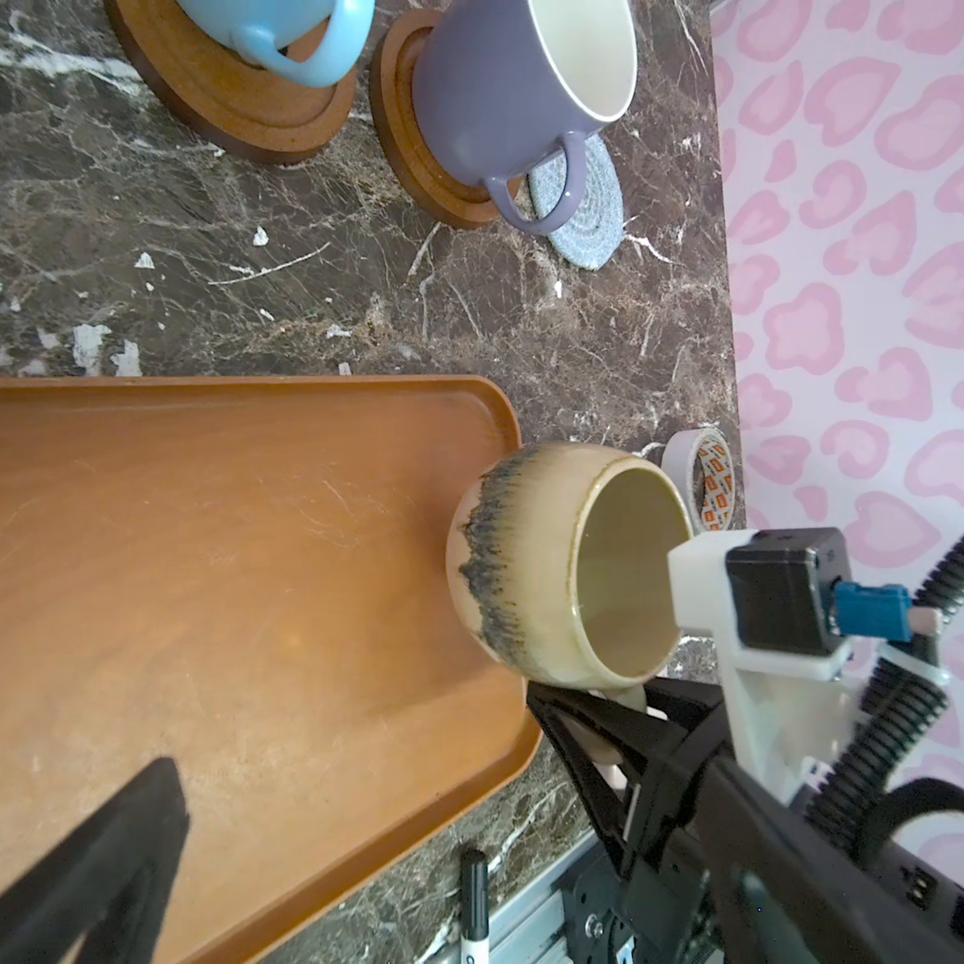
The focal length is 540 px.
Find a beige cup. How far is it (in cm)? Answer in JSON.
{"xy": [571, 520], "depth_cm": 20.1}
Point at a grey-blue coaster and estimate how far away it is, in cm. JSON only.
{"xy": [587, 238], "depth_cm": 39.7}
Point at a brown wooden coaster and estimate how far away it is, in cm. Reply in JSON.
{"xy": [271, 118], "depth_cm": 24.3}
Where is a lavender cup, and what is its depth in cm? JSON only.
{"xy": [528, 68], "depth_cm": 23.9}
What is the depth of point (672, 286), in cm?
48.9
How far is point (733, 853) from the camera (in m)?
0.084
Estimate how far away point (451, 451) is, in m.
0.309
